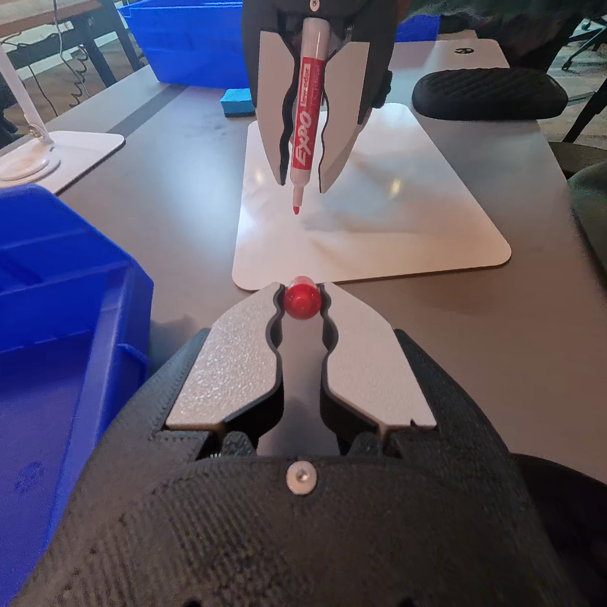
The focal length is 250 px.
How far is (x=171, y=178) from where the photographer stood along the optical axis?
314 millimetres

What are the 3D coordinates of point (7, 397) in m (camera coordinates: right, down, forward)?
(-0.198, 0.063, 0.170)

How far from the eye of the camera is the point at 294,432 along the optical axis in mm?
148

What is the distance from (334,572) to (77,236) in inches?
7.26

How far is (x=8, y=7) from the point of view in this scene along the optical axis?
4.329 feet

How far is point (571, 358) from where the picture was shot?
0.521 ft

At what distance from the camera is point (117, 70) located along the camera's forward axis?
9.055 feet

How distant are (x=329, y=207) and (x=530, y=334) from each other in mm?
193

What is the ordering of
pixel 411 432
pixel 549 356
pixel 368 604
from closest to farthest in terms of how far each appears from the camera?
1. pixel 368 604
2. pixel 411 432
3. pixel 549 356

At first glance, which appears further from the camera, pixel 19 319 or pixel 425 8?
pixel 425 8

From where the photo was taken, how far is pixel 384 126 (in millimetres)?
345

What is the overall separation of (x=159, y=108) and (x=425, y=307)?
1.803 ft

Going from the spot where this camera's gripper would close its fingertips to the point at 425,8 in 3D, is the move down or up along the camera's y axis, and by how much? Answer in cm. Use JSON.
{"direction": "up", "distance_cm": 22.4}

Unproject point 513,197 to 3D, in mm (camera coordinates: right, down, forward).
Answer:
(202, -102, 246)

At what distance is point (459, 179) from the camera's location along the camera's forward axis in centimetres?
26.7

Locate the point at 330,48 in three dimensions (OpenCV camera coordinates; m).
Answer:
(0.018, -0.172, 0.172)

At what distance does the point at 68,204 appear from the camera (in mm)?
299

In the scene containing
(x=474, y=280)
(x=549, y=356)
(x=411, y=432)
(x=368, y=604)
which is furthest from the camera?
(x=474, y=280)

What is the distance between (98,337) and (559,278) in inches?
12.17

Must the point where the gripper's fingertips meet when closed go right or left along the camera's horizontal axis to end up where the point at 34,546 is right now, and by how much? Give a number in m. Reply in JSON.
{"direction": "left", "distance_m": 0.133}

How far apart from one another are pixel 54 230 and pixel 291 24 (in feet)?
0.613

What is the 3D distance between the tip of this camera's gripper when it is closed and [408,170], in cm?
22.9

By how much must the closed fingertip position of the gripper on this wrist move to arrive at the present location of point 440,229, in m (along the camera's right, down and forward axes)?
(0.124, -0.058, 0.085)

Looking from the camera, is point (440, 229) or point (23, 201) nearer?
point (23, 201)

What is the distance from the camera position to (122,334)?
0.453ft

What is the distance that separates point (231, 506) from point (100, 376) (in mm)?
113

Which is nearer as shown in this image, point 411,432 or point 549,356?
point 411,432
